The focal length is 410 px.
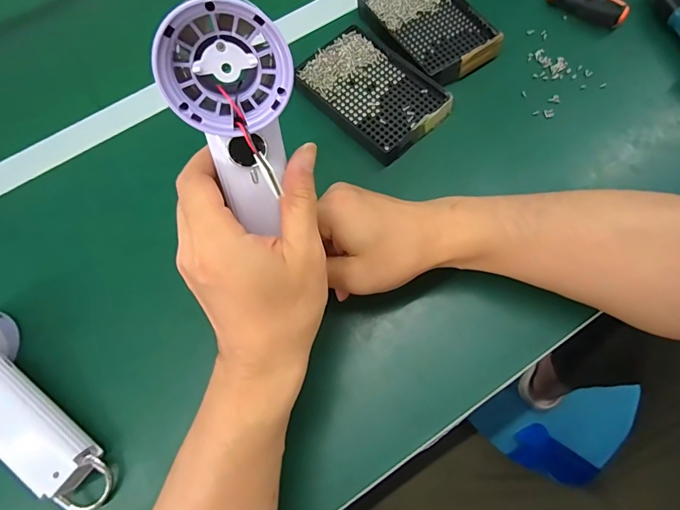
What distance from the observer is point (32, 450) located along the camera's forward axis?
12.14 inches

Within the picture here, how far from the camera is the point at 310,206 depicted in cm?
24.3

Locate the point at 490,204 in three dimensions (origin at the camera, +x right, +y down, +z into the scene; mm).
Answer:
(109, -37, 285)

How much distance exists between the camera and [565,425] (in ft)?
2.95

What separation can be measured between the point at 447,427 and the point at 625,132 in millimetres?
313

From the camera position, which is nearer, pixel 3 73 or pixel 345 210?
pixel 345 210

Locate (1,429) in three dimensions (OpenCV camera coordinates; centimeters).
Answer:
(-23.5, 12.0, 31.3)

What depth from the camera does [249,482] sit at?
0.24 metres

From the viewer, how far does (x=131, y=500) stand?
0.33m

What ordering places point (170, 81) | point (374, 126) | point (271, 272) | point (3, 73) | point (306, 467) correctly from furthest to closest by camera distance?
point (3, 73) → point (374, 126) → point (306, 467) → point (271, 272) → point (170, 81)

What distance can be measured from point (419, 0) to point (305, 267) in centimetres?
34.6

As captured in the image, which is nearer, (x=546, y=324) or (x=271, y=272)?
(x=271, y=272)

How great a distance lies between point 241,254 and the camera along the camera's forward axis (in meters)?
0.22

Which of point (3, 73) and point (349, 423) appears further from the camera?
point (3, 73)

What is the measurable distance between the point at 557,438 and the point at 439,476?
0.59 meters

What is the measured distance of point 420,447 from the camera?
30.4 cm

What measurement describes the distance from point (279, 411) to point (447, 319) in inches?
5.69

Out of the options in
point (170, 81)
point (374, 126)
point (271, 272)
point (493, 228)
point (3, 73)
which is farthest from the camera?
point (3, 73)

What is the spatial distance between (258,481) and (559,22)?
50.2 cm

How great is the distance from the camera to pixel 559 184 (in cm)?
36.4

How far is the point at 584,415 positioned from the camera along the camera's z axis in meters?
0.85

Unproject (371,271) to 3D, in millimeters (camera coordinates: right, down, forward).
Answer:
(23, 10, 277)

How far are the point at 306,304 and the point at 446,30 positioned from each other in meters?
0.34
